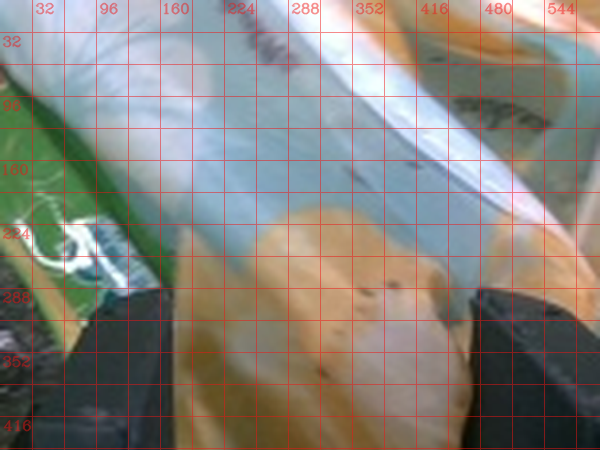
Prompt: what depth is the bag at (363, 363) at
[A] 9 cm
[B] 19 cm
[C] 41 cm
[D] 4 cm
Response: [A]

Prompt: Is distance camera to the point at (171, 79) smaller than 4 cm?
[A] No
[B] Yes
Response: [A]

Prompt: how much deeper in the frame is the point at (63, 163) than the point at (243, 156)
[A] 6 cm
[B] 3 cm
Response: [B]

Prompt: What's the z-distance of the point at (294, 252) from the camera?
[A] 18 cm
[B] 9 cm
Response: [B]

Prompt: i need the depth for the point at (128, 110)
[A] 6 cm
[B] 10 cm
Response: [B]

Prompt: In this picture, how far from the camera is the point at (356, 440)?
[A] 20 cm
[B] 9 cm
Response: [B]

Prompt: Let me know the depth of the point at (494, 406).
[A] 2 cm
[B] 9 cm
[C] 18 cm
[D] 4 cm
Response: [B]

